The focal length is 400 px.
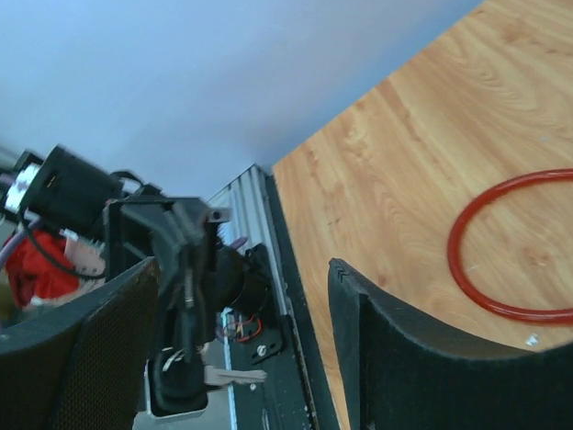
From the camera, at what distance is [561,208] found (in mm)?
428

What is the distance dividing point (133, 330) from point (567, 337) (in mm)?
404

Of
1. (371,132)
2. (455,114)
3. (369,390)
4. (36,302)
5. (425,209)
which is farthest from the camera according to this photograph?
(36,302)

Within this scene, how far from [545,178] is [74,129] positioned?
72.7cm

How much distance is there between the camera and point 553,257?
0.411 m

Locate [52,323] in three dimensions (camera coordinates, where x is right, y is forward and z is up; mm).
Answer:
(-50, 81, -23)

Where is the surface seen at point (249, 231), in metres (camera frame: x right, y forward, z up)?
(-0.071, 0.745, -0.030)

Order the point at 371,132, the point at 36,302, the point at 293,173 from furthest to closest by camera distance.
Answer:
the point at 36,302, the point at 293,173, the point at 371,132

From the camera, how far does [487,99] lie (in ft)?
1.800

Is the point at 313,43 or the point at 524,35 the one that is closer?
the point at 524,35

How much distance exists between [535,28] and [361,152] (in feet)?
0.924

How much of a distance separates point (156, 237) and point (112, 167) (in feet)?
2.120

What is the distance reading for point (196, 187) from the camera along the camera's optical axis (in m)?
0.854

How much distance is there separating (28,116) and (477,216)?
72.7cm

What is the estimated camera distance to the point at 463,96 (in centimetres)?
57.6

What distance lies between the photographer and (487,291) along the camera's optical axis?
43.4 cm

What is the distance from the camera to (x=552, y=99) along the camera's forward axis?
490mm

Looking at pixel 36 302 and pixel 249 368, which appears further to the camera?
pixel 36 302

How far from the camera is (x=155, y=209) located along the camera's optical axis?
0.720ft

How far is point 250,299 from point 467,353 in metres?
0.542

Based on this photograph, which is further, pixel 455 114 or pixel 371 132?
pixel 371 132

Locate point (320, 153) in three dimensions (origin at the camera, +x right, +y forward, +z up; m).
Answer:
(0.061, 0.718, 0.110)

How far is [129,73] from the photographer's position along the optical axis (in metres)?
0.649
